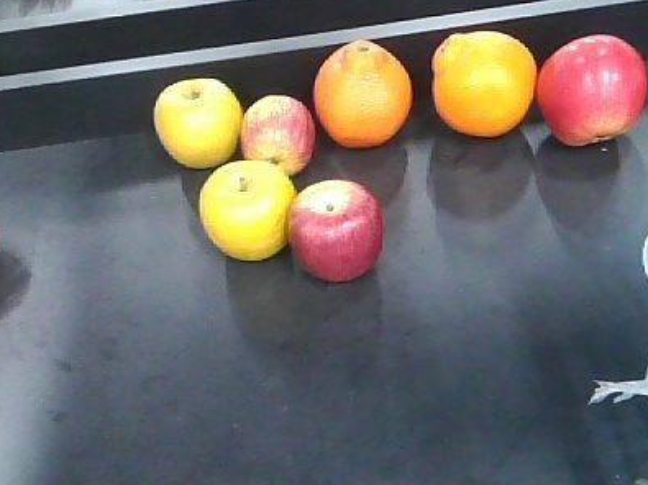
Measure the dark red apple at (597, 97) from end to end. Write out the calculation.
Actual span ≈ 8.6 cm
Edge pixels: (572, 41), (615, 135)
Apparent span = √((615 − 572)² + (135 − 41)²) = 103 px
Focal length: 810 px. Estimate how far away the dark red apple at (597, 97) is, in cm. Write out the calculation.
Depth = focal length × actual span ÷ apparent span = 810 × 8.6 ÷ 103 = 67.6 cm
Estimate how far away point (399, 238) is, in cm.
68.1
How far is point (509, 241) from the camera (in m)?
0.668
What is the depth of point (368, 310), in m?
0.633
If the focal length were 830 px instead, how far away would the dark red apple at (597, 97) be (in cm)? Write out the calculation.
Depth = focal length × actual span ÷ apparent span = 830 × 8.6 ÷ 103 = 69.3 cm
